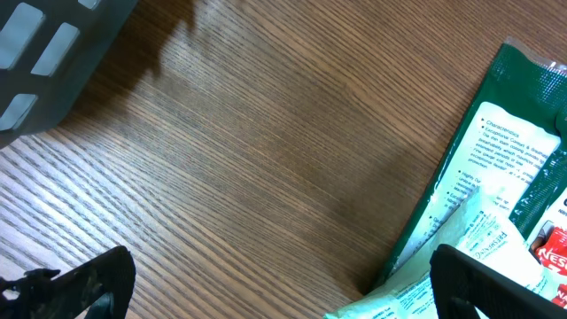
Lining the jaws up with the green packet requires a translation of 13.8 cm to the right and 0.1 cm up.
The distance from the camera to the green packet comes out to 17.5 cm.
